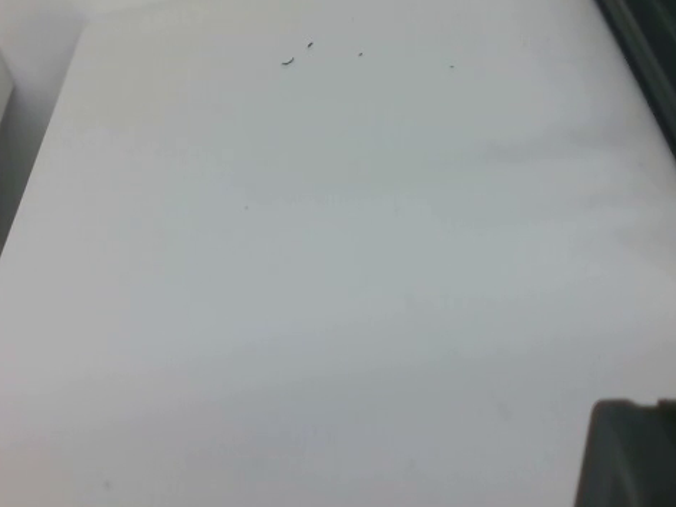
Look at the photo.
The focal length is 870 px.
Using depth, how far is point (416,25) from point (285,26), in millimeters? Reply in plain English.
=> The distance of point (416,25) from point (285,26) is about 82mm.
Tell me which of point (139,466) and point (476,53) is more distant from the lens. Reply in plain English.
=> Checking point (139,466) against point (476,53), the farther from the camera turns out to be point (476,53).
What depth would a depth sensor at the camera report for point (374,52), in millimeters? Reply in plain English.
=> Point (374,52) appears at a camera distance of 493mm.
Give me the direct distance from point (476,53) to point (374,52). Give it in millimeters. Reply in plain English.
=> Point (476,53) and point (374,52) sit about 58mm from each other.
